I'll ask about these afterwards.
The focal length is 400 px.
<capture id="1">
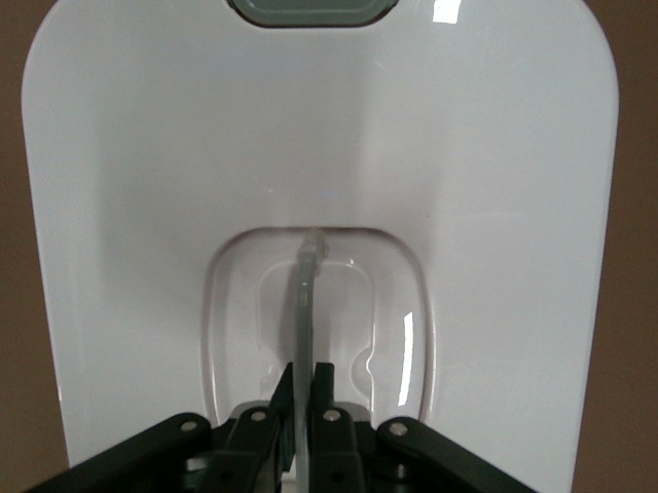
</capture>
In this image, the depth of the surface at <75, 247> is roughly 7.2 in.
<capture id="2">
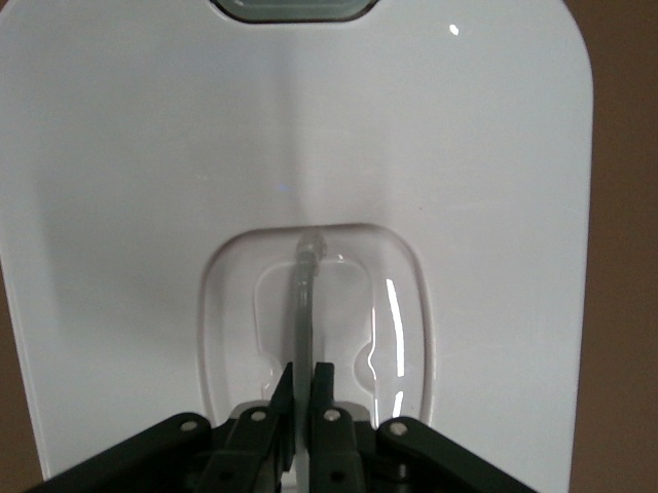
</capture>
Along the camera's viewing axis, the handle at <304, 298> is 6.1 in out.
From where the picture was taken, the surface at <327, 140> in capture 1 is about 6.9 in away.
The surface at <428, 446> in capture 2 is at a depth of 4.1 in.
